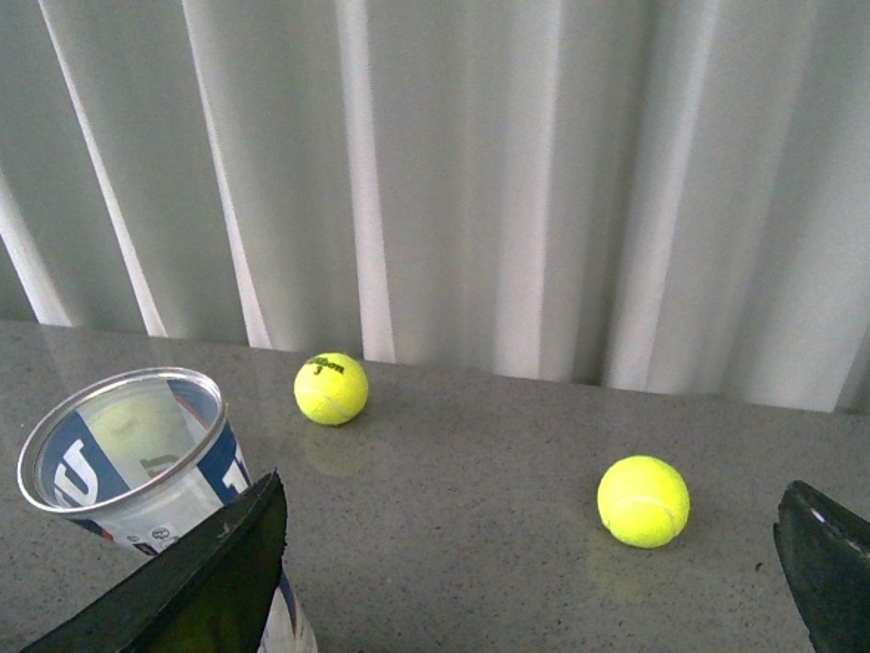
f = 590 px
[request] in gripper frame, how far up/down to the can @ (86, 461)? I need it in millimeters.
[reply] The gripper's vertical error to the can @ (86, 461), expressed in its own frame, is 86mm down.
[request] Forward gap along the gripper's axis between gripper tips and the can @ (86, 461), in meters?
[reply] 0.111m from the fingertips.
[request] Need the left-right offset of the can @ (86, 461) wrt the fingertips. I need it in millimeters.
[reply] 168mm to the left to line up with the can @ (86, 461).
